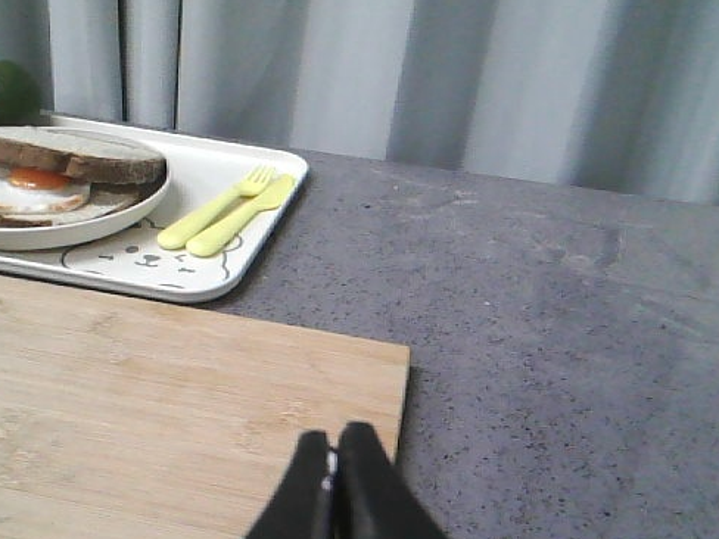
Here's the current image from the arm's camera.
**Question:** distance from the cutting board @ <114, 402> to the point at <196, 195>?
**Answer:** It comes to 0.287 metres.

**Question:** How far does the camera sit from the bread @ <47, 153>?
**Answer:** Somewhere near 0.508 metres.

**Question:** Compute the depth of the point at <170, 237> in camera coordinates.
**Answer:** Somewhere near 0.521 metres.

**Question:** How far does the cutting board @ <114, 402> lie from the point of view of this shot?
**Answer:** The depth is 0.348 metres.

**Question:** How much distance separates the camera from the point at <402, 69>?
**Answer:** Roughly 0.702 metres.

**Question:** Tell me how far into the scene the point at <242, 458> sits, measured from the camera.
**Answer:** The point at <242, 458> sits about 0.323 metres away.

